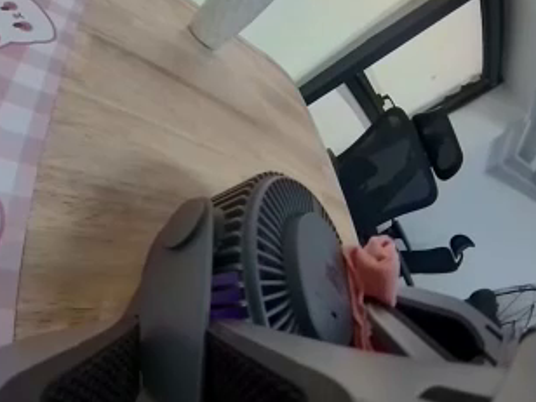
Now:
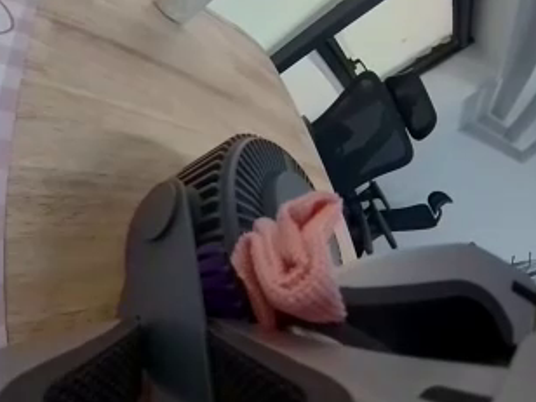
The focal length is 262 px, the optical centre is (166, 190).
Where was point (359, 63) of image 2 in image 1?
[387, 99]
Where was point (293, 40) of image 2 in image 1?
[322, 73]
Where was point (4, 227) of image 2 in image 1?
[27, 219]
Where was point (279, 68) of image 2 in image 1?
[307, 100]
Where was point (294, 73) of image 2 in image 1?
[322, 106]
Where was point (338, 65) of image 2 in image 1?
[366, 99]
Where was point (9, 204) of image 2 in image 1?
[35, 199]
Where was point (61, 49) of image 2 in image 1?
[98, 63]
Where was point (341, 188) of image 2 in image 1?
[363, 226]
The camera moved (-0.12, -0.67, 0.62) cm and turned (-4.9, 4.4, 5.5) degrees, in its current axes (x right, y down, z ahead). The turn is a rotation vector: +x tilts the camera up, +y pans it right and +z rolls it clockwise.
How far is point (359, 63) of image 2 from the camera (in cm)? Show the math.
Same point in image 1: (387, 99)
Lens distortion: too large to triangulate
Depth ≈ 119.4 cm
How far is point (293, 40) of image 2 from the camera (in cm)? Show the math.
Same point in image 1: (322, 73)
Lens distortion: too large to triangulate
Depth ≈ 104.3 cm
